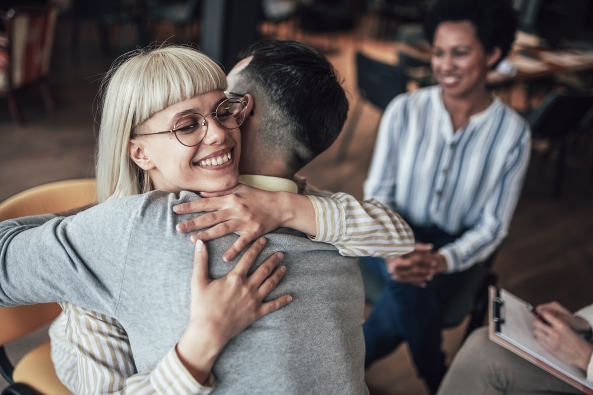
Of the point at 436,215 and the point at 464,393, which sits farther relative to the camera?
the point at 436,215

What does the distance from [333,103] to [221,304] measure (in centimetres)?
57

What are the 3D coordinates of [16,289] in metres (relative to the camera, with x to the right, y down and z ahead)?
(-0.54, 0.18, 1.00)

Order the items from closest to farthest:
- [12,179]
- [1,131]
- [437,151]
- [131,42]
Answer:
[437,151] → [12,179] → [1,131] → [131,42]

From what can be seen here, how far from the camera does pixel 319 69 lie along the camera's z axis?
3.97 feet

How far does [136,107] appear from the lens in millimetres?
1028

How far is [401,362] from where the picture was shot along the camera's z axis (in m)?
2.35

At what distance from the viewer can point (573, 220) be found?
3824mm

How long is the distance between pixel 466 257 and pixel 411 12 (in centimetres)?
739

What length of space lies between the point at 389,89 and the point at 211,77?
9.02ft

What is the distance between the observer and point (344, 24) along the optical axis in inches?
273

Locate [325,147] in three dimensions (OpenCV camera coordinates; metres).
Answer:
(0.07, -0.12, 1.26)

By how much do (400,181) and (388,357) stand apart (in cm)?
83

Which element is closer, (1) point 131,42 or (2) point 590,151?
(2) point 590,151

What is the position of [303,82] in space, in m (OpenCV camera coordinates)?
(0.02, -0.26, 1.17)

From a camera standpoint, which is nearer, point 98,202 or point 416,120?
point 98,202

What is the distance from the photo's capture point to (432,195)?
215 cm

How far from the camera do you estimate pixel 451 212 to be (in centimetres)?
215

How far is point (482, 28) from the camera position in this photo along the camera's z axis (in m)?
2.00

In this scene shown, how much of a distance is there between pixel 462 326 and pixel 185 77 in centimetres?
214

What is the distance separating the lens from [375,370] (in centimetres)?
228

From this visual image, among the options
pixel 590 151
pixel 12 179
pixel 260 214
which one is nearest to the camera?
pixel 260 214

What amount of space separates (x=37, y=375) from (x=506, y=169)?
1.76 m
